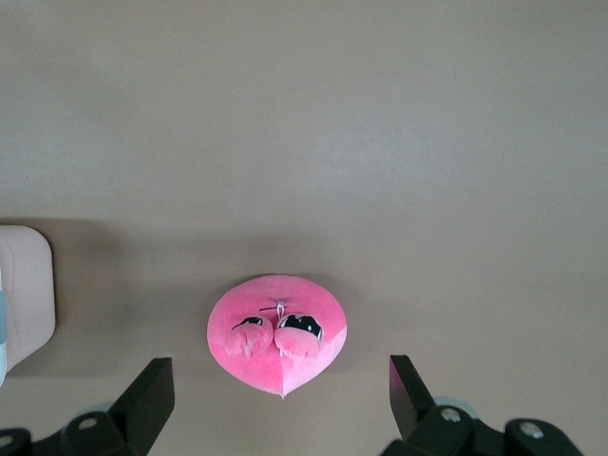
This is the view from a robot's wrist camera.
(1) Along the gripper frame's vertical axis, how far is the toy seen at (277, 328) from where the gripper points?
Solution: down 3.1 in
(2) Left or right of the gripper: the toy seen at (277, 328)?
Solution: left
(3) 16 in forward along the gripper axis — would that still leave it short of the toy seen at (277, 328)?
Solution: no
